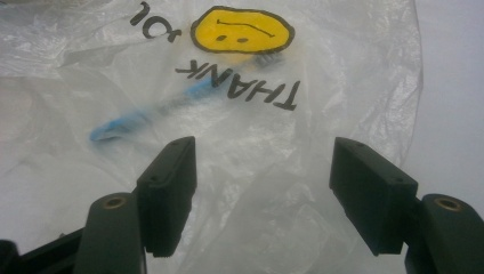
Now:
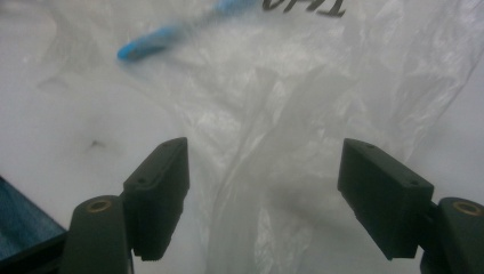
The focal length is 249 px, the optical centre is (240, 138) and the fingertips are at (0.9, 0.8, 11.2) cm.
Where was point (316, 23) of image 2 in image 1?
[273, 113]
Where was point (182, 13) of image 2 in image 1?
[154, 98]
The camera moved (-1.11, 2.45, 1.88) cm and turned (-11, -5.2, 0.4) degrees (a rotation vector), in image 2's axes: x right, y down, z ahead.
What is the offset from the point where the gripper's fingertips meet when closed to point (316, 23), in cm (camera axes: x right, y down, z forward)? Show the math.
Match in image 1: (273, 113)
Lens distortion: small
Corrected for the turn = (273, 113) rotated by (11, 5.2, -0.4) degrees = (298, 62)
Disparity in y = 62 - 23 = 39 px
Pixels from centre = 62 - 138 = -76 px
Depth = (focal length * move down - pixels from centre * move ahead) / disparity = (249 * 2.45 - (-76) * 1.88) / 39 = (610.05 - (-142.88)) / 39 = 752.93 / 39 = 19.3 cm
Right of the camera = (x - centre x) * depth / focal length = (316 - 240) * 19.3 / 249 = 5.9 cm
Down from the camera = (y - centre y) * depth / focal length = (23 - 138) * 19.3 / 249 = -8.9 cm
From the fingertips = (right, down, depth) - fingertips = (5.9, -8.9, 19.3) - (0.9, 0.8, 11.2) = (5.0, -9.7, 8.1) cm
Between the fingers? no
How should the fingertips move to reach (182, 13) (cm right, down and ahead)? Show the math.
Match in image 1: (154, 98)
Lens distortion: small
Corrected for the turn = (154, 98) rotated by (11, 5.2, -0.4) degrees = (175, 49)
Disparity in y = 49 - 13 = 36 px
Pixels from centre = 49 - 138 = -89 px
Depth = (focal length * move down - pixels from centre * move ahead) / disparity = (249 * 2.45 - (-89) * 1.88) / 36 = (610.05 - (-167.32)) / 36 = 777.37 / 36 = 21.6 cm
Right of the camera ~ -5.2 cm
Down from the camera ~ -11.0 cm
From the fingertips = (right, down, depth) - fingertips = (-5.2, -11.0, 21.6) - (0.9, 0.8, 11.2) = (-6.1, -11.8, 10.4) cm
Between the fingers? no
